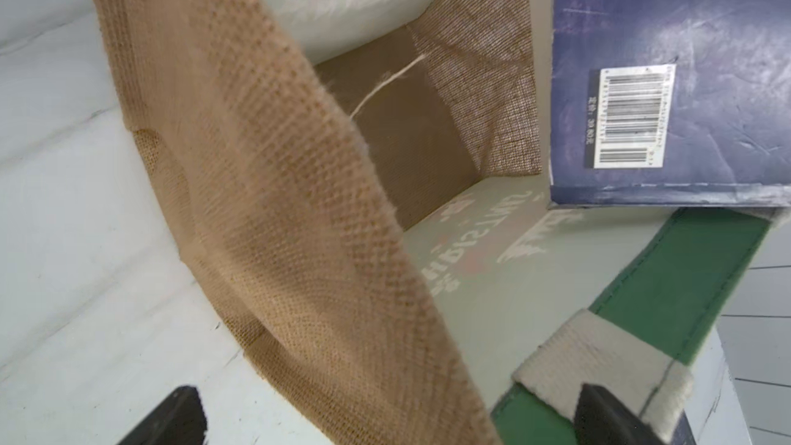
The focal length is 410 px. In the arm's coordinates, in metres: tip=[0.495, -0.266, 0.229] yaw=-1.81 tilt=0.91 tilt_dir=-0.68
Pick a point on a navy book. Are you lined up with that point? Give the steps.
Navy book: at (749, 14)
Going straight down, the gripper lands at: (226, 352)
Error right in the picture: about 0.100 m
Error up in the picture: about 0.102 m
Picture right, in the arm's axes = (cos(yaw), sin(yaw)) = (cos(-1.81), sin(-1.81)) = (-0.237, -0.972)
Picture up, in the arm's axes = (-sin(yaw), cos(yaw)) = (0.972, -0.237)
Move = error right * picture right + error up * picture up = 0.100 * (-0.237, -0.972) + 0.102 * (0.972, -0.237) = (0.075, -0.121) m
Target = tip + move = (0.495, -0.266) + (0.075, -0.121) = (0.570, -0.387) m
Distance to move = sqrt(0.075^2 + (-0.121)^2) = 0.142 m
Lined up (within 0.02 m)? 0.142 >= 0.02, so no
